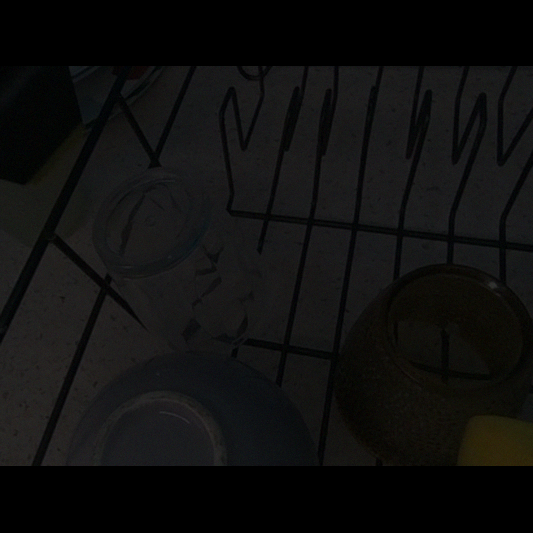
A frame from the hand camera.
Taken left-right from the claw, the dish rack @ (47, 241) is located 65 millimetres to the left.
